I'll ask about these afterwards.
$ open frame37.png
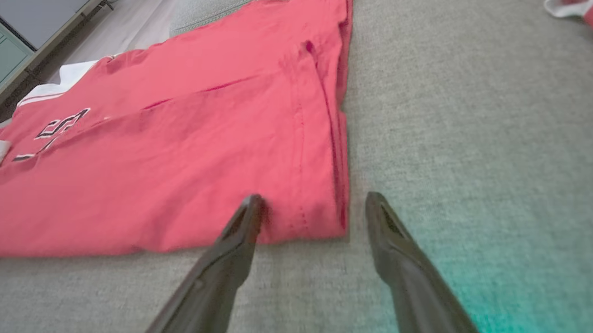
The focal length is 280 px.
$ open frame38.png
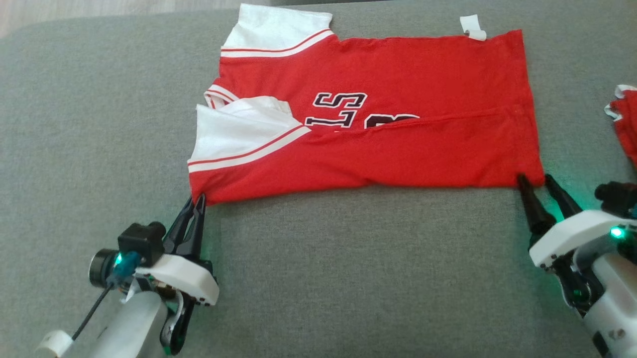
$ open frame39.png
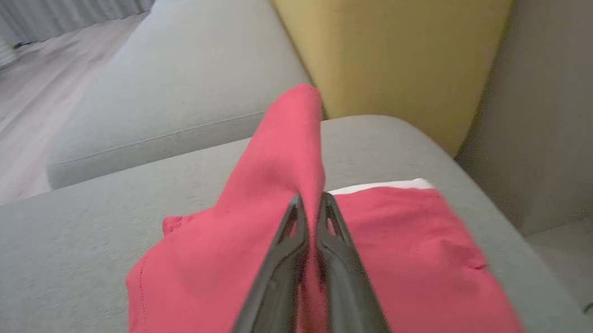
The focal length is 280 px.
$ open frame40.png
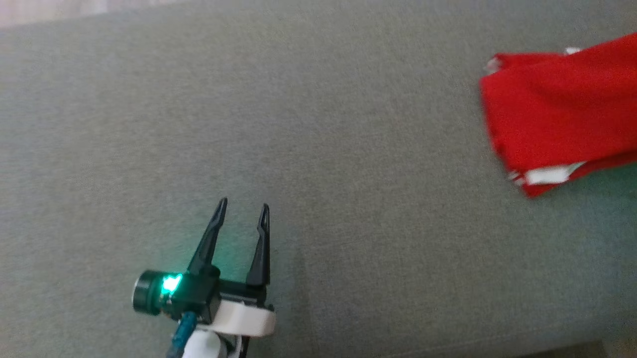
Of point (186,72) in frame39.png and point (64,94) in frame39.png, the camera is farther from point (64,94) in frame39.png.
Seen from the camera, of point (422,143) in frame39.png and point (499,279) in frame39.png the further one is point (422,143) in frame39.png.
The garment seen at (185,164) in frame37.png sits 14.2 centimeters from the camera.
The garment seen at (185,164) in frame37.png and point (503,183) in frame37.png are 13.6 centimeters apart.
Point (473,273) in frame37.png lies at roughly 7.7 centimeters from the camera.
